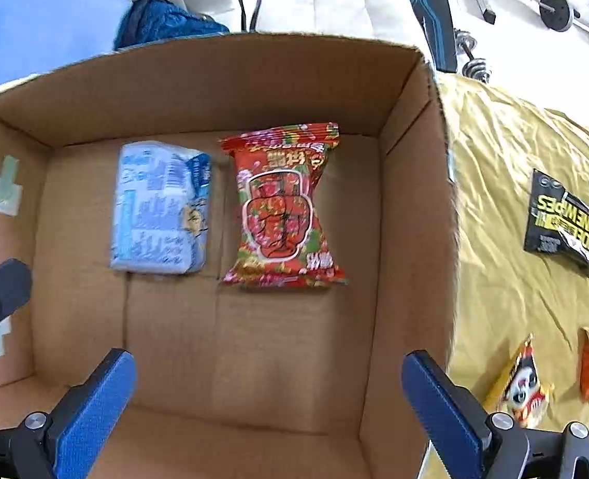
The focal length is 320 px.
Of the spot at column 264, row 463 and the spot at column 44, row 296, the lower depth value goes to the spot at column 264, row 463.
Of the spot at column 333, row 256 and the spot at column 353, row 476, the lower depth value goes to the spot at column 353, row 476.
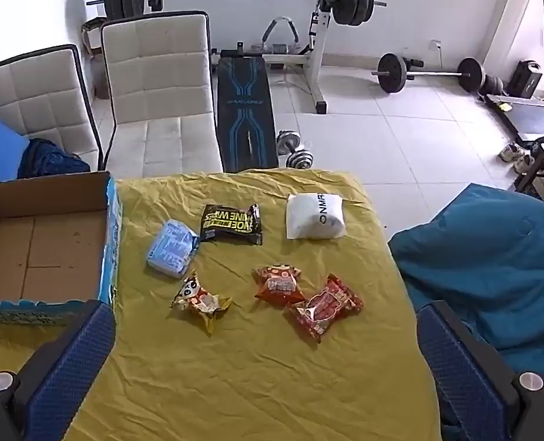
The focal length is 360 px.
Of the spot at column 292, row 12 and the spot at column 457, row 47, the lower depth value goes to the spot at column 292, row 12.
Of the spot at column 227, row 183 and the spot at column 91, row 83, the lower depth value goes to the spot at column 227, row 183.
